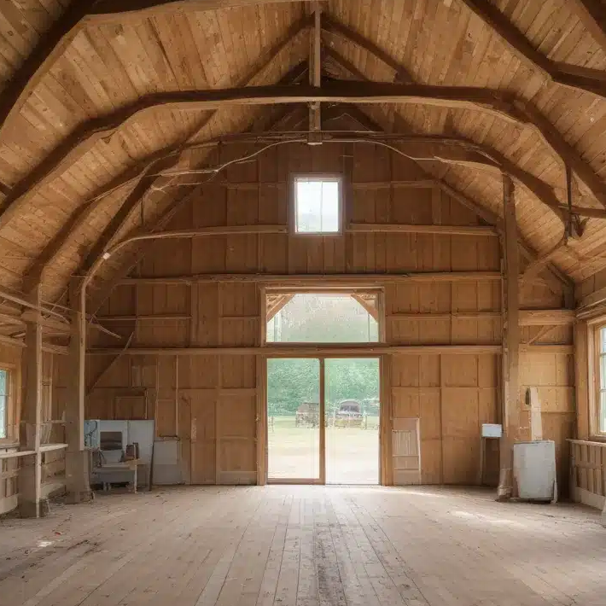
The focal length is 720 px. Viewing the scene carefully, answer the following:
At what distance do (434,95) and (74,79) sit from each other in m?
3.96

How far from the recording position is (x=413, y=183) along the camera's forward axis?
13.2m

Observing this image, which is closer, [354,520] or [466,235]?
[354,520]

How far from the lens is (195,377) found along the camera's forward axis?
13.3 meters

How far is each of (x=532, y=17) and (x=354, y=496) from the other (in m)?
7.36

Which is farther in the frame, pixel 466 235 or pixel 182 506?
pixel 466 235

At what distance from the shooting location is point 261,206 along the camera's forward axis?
13.4 metres

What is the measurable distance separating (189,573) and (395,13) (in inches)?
285

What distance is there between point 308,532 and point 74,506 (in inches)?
169

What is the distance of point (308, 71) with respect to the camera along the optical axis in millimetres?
12879

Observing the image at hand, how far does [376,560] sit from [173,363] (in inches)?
291

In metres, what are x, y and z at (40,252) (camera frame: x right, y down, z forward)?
(-3.75, -0.72, 10.40)

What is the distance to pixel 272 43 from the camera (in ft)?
35.8

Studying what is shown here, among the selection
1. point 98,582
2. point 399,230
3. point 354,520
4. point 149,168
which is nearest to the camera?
point 98,582

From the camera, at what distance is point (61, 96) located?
791 centimetres

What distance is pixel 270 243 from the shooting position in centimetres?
1340

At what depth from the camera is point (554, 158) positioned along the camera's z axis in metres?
9.46

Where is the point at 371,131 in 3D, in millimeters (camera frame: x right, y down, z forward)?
(1282, -3192, 13425)

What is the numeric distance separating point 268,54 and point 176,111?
5.97 ft

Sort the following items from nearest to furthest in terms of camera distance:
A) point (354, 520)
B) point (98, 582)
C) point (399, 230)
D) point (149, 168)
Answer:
1. point (98, 582)
2. point (354, 520)
3. point (149, 168)
4. point (399, 230)

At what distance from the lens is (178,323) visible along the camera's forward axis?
1341cm

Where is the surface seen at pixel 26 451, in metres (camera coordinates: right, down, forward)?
(-3.63, 1.95, 9.49)

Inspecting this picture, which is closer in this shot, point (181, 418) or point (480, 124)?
point (480, 124)
